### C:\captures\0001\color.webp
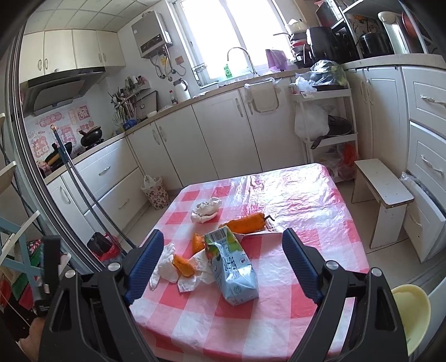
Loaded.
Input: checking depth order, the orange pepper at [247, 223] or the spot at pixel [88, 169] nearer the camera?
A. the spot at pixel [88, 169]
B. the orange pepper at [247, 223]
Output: B
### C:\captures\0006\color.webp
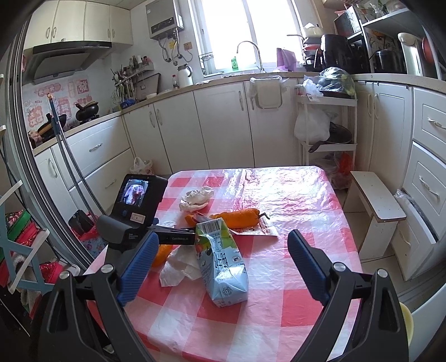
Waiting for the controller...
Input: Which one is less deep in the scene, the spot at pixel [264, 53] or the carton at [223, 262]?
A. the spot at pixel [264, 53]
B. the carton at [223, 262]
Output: B
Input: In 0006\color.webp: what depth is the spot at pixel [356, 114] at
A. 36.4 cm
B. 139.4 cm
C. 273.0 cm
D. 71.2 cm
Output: D
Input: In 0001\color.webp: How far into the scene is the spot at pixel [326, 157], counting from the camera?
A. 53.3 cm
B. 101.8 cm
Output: B
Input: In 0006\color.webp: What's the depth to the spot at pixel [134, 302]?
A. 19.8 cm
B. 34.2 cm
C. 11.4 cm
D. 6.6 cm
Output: A
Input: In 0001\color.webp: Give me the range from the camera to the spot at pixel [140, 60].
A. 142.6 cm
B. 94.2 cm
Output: A
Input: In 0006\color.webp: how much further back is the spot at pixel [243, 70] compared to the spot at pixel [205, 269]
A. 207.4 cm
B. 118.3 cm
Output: B
